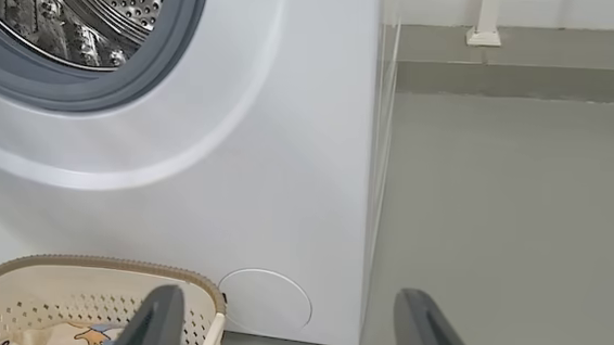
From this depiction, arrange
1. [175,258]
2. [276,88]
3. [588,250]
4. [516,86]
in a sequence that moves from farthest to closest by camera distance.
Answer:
[516,86] → [588,250] → [175,258] → [276,88]

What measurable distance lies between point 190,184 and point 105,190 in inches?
3.73

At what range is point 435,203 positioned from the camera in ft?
2.779

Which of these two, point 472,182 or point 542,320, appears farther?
point 472,182

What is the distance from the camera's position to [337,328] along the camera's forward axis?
0.567 meters

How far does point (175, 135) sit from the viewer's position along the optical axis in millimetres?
491

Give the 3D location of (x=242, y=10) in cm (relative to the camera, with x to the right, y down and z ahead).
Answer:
(-5.0, -12.2, 41.5)

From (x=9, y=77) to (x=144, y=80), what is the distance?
0.143 meters

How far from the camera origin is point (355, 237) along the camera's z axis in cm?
49.5

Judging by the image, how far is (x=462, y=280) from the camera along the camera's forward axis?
2.295 feet

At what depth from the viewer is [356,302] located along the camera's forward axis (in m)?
0.540

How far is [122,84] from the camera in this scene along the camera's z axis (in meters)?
0.475

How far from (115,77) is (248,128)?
130mm

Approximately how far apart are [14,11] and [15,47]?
0.046 metres

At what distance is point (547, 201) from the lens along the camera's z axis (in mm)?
847

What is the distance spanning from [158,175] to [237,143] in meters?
0.094

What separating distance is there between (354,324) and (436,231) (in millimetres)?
277

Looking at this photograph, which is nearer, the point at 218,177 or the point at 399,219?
the point at 218,177

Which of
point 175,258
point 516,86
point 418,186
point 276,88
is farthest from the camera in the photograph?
point 516,86

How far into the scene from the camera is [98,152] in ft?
1.714

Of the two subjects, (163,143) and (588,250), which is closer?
(163,143)

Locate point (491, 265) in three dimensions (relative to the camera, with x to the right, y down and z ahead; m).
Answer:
(0.244, 0.124, 0.724)

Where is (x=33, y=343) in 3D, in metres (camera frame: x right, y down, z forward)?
(-0.289, 0.180, 0.534)
